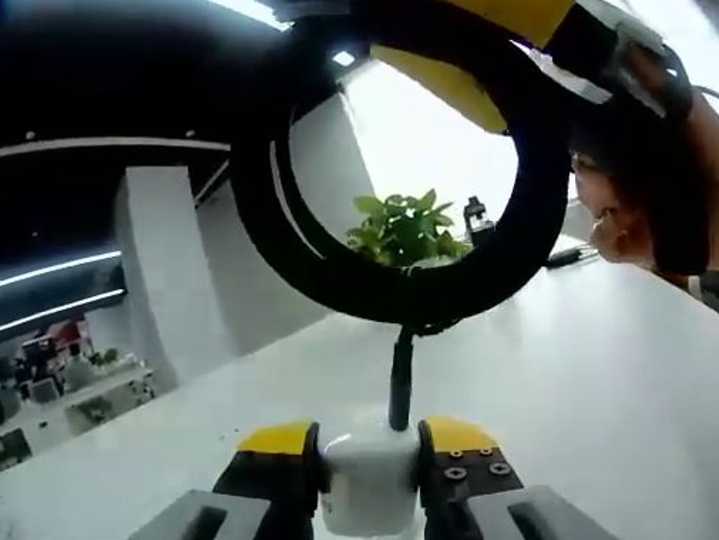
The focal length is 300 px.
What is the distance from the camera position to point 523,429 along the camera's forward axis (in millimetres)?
192

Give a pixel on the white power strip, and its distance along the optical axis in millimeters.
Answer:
[370,485], 82 millimeters

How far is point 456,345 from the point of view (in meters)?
0.450

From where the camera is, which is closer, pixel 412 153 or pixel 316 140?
pixel 412 153

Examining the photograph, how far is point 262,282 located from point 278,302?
29.4 cm

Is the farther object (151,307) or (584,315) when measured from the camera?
(151,307)

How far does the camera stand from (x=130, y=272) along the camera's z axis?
2349 millimetres

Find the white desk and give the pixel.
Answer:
(632, 395)

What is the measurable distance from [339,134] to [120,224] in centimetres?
238.1

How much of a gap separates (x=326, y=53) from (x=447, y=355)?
1.397 ft

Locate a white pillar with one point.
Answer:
[164,282]

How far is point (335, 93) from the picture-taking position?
2.407 m

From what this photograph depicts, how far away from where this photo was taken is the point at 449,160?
2.083 meters

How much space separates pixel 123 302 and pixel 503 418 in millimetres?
5174

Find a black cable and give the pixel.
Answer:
(397, 376)

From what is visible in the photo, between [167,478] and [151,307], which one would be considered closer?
[167,478]

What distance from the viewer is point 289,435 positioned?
90 millimetres

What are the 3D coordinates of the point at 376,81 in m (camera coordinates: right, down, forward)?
(0.143, -1.607, 2.214)

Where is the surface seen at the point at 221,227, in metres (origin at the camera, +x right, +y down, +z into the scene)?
(-1.701, -0.538, 3.426)

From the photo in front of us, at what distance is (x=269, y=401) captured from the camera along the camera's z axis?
469 mm

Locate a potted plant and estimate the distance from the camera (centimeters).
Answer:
(405, 227), 82.7 centimeters

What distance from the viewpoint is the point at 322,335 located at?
0.941 meters
